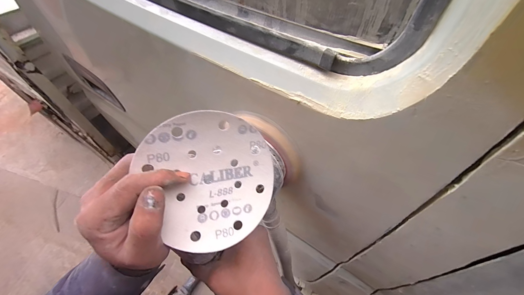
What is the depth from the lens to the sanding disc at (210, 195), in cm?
23.7
